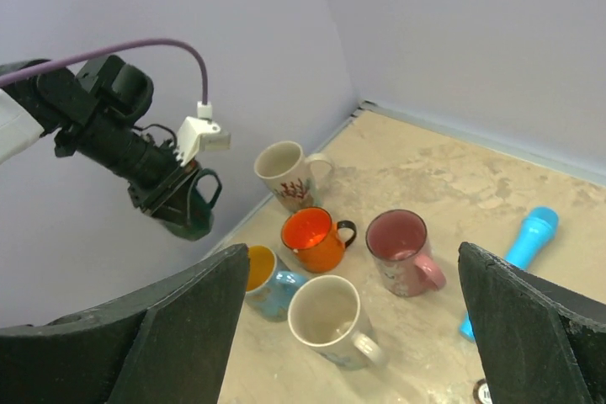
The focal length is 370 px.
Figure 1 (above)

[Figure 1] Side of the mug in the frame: right.
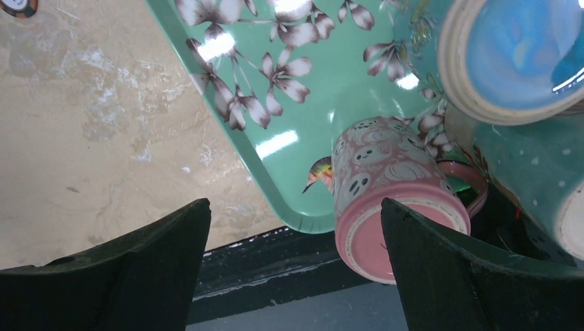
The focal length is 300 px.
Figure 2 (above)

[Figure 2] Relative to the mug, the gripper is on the left.
